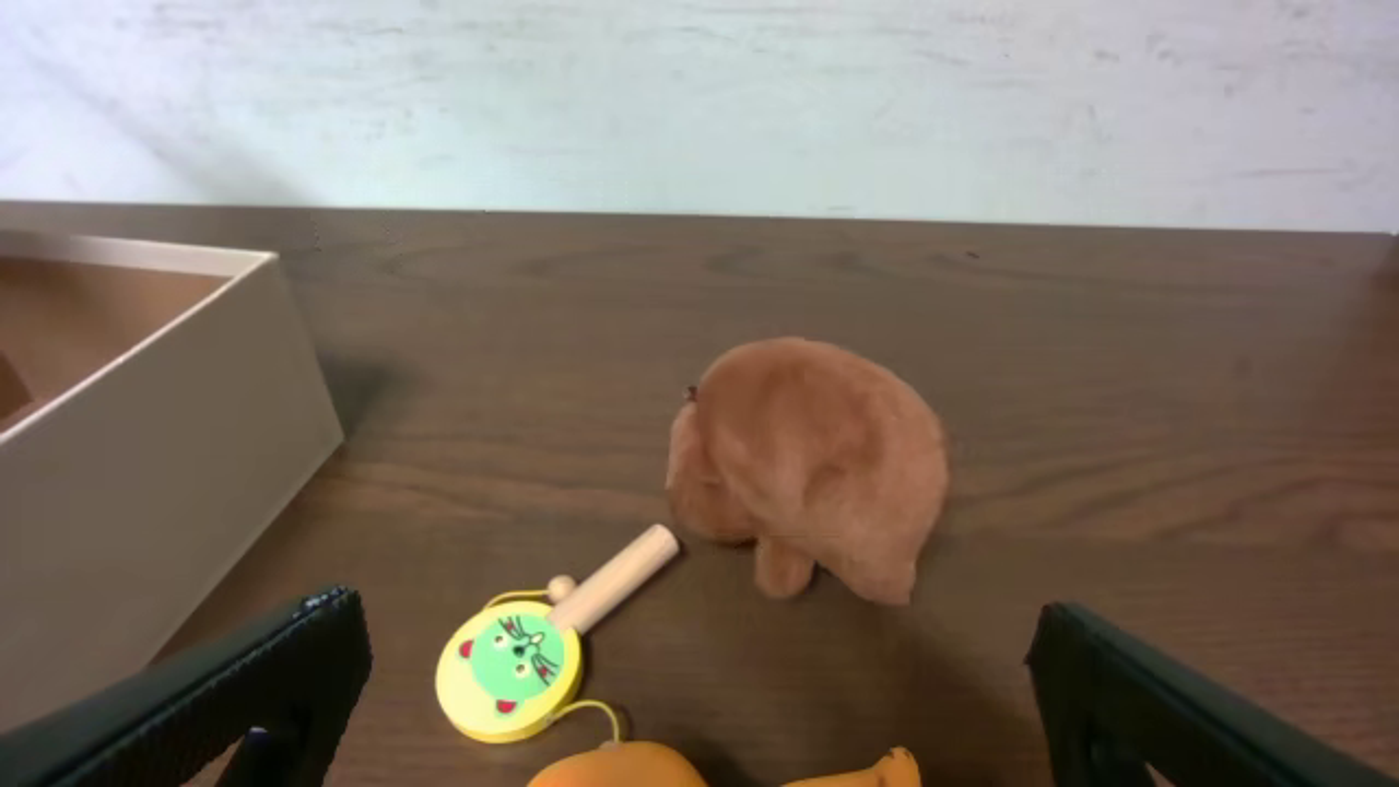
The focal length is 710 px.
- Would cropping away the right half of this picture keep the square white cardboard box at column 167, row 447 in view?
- Yes.
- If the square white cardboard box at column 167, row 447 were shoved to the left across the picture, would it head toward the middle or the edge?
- The edge.
